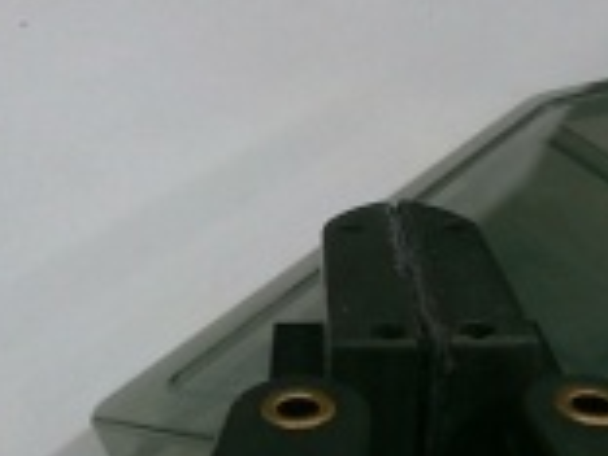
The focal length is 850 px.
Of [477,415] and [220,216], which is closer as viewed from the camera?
[477,415]

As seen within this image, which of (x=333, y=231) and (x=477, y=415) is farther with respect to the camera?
(x=333, y=231)

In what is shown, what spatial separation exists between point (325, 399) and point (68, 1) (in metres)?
0.32

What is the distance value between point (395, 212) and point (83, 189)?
0.603ft

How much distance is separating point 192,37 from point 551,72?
16.9 cm

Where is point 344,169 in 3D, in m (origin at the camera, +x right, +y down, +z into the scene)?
(0.016, -0.021, 0.324)

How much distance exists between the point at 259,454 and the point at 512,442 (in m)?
0.03

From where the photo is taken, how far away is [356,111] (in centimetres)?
35.1

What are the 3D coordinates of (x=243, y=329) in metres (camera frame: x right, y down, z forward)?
(-0.018, 0.030, 0.249)

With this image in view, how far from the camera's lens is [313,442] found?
0.238ft

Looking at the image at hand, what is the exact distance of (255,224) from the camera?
29.2cm

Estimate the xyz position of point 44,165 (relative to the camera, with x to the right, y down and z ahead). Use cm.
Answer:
(-8.7, -2.0, 29.2)

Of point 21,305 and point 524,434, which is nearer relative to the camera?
point 524,434

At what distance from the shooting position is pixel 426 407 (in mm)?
86

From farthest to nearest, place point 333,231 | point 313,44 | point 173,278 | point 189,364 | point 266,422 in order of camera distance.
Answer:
point 313,44
point 173,278
point 189,364
point 333,231
point 266,422

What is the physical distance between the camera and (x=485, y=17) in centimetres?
43.0

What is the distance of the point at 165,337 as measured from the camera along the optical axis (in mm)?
251

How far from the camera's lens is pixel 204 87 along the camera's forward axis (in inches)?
13.43

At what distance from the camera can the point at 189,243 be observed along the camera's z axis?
0.28 metres

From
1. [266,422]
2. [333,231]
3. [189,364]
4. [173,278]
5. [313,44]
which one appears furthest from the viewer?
[313,44]

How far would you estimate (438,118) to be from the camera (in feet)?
1.18

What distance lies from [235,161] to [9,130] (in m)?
0.08

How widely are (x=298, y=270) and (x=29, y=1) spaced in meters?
0.17
